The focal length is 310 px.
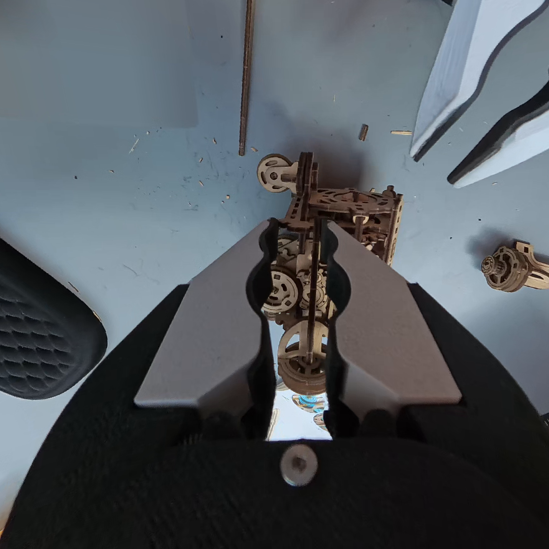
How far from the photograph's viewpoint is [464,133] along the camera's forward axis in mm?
176

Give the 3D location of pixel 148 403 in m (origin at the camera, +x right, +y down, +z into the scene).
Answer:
(-0.025, 0.026, 0.069)

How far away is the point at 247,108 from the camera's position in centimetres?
18.5

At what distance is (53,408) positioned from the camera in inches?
13.53

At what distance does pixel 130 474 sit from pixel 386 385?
0.161ft

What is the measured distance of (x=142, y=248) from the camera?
0.803 ft

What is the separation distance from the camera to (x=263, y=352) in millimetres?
76

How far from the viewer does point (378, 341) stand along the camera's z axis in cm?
7.6

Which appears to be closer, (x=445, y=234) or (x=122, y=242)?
(x=445, y=234)

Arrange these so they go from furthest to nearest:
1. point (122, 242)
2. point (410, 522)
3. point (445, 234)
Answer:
point (122, 242), point (445, 234), point (410, 522)

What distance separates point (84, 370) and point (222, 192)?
0.665 ft

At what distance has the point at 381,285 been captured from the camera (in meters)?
0.09

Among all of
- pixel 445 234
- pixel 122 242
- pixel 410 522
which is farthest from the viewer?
pixel 122 242

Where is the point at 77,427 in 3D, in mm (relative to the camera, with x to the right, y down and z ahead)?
(-37, 29, 66)

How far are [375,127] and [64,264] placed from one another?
0.25 metres

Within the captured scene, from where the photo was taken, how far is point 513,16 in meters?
0.07

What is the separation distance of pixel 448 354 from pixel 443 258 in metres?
0.17

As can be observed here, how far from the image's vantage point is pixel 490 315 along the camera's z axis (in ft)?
0.76

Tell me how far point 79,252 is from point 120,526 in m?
0.25

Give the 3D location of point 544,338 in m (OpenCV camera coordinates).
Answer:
(0.219, 0.052, 0.234)

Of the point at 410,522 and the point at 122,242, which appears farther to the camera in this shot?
the point at 122,242

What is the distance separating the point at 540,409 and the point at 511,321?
4.15 inches
